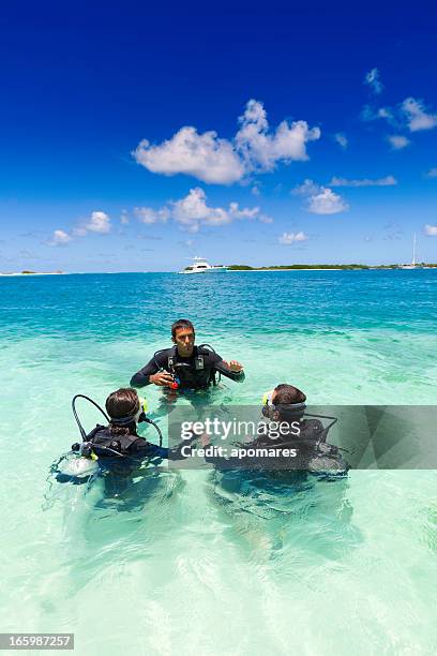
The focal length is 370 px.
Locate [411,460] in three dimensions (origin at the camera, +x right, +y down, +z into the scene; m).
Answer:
(2.74, 1.87, 5.20)

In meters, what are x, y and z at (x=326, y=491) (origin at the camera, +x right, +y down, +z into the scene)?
(1.23, 1.87, 4.20)

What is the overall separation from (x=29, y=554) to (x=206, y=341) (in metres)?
10.8

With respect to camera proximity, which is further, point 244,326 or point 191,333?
point 244,326

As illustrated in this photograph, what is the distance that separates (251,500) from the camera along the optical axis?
4.03 metres

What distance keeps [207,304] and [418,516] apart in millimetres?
26982

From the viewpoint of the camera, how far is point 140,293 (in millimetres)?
50562

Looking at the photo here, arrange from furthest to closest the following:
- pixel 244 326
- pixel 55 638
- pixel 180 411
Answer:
pixel 244 326 > pixel 180 411 > pixel 55 638

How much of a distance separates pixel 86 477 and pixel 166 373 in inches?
91.1

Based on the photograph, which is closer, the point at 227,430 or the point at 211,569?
the point at 211,569

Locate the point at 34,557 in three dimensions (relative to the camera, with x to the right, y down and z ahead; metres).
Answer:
(-1.76, 2.21, 3.53)

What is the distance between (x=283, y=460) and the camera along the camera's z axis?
148 inches

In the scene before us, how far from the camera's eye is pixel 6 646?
9.05ft

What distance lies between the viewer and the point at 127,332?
54.2 feet

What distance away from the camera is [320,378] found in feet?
30.1

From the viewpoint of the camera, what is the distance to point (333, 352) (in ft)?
39.2

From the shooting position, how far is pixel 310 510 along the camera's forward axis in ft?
12.8

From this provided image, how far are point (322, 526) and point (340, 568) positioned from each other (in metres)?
0.46

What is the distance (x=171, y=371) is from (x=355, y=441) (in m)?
3.20

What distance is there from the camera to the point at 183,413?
6.98 metres

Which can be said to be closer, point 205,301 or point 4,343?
point 4,343

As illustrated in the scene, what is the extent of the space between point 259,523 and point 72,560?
72.6 inches

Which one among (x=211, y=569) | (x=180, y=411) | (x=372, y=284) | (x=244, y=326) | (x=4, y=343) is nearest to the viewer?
(x=211, y=569)
